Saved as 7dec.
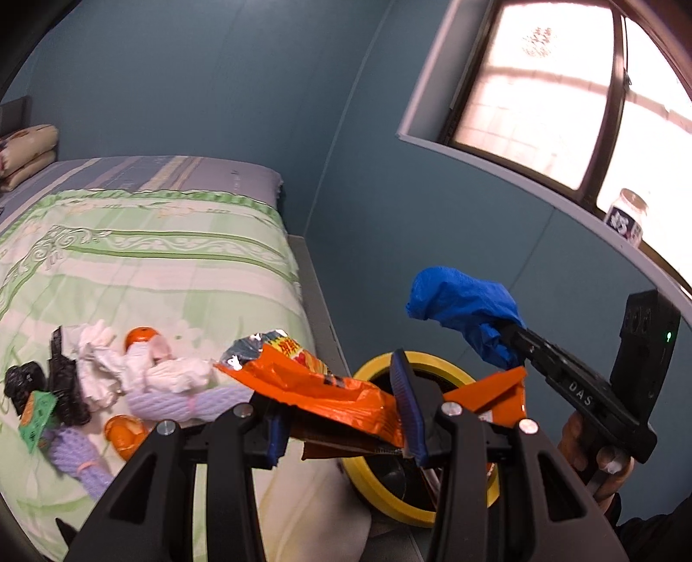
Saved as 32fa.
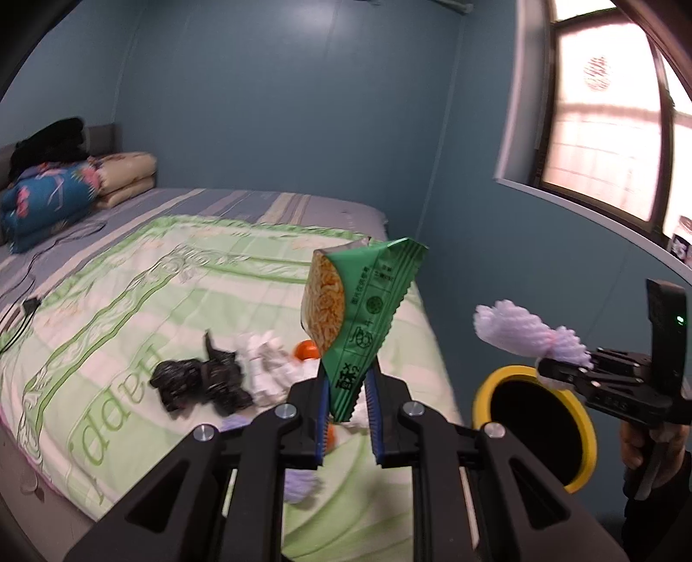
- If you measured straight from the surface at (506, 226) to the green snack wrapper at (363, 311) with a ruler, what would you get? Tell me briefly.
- I get 93.5 cm.
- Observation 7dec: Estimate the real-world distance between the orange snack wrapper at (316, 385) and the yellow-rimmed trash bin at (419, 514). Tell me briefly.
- Roughly 24.6 cm.
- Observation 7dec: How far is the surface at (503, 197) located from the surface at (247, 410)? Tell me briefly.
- Approximately 57.0 cm.
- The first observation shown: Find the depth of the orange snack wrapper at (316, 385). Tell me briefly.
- Its depth is about 8.3 cm.
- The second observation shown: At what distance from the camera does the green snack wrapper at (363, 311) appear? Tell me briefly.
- Somewhere near 9.3 cm.
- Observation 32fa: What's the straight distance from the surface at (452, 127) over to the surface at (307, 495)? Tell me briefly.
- Just about 177.6 cm.
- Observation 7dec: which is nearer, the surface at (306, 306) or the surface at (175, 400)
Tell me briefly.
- the surface at (175, 400)
